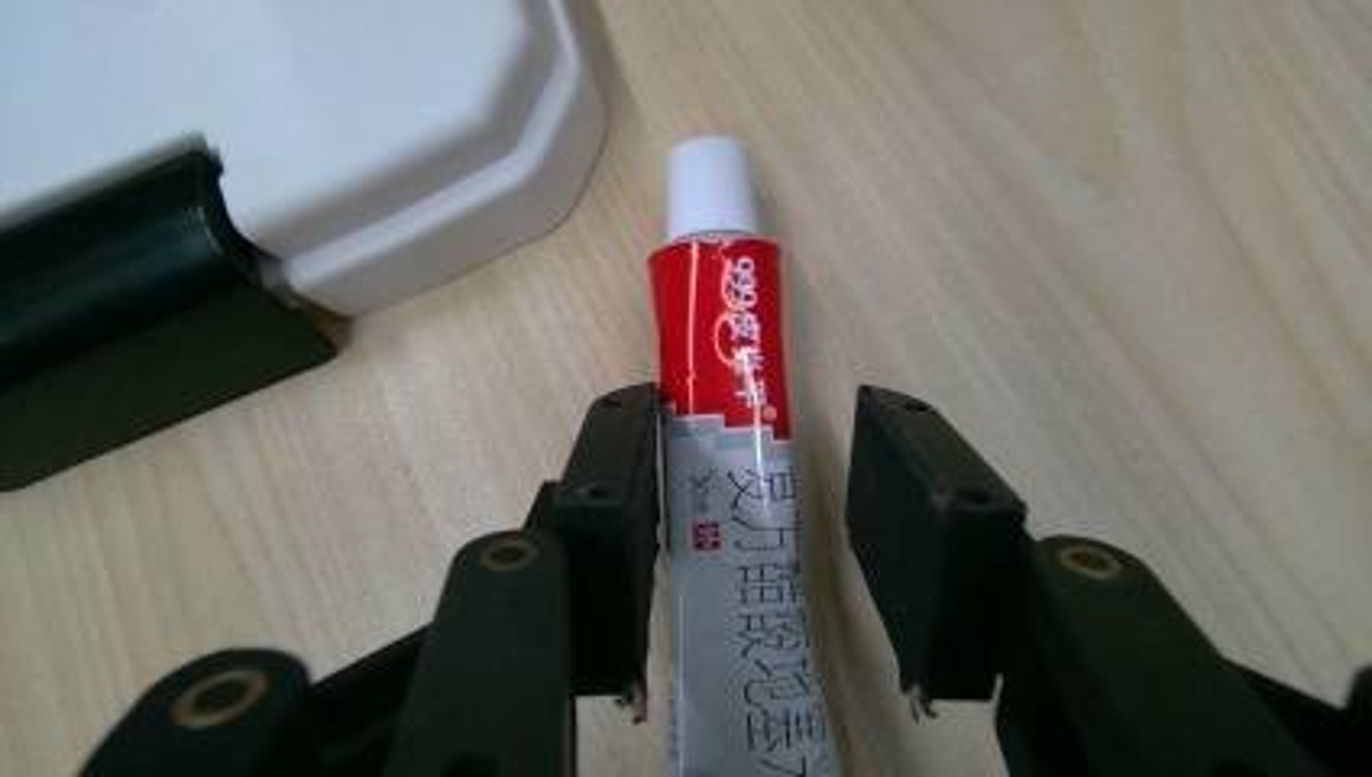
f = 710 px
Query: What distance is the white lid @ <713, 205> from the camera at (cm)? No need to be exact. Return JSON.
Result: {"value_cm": 11}
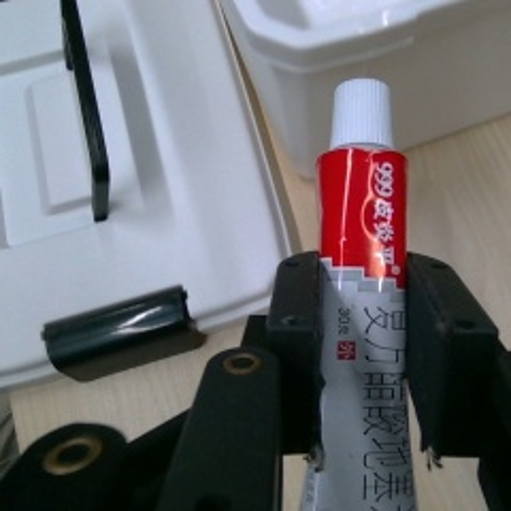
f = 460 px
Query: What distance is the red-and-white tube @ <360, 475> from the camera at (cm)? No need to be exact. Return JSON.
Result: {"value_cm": 8}
